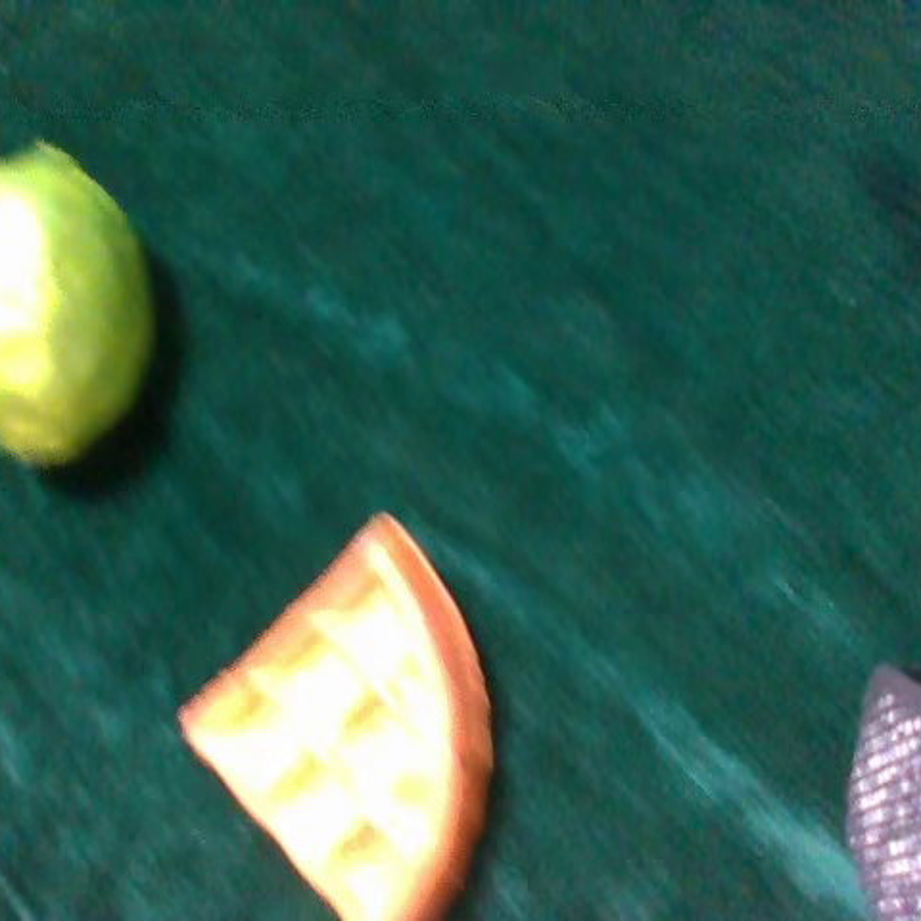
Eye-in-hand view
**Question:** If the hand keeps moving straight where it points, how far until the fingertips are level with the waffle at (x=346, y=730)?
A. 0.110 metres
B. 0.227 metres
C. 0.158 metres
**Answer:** C

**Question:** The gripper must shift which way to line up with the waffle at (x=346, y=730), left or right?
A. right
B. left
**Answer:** B

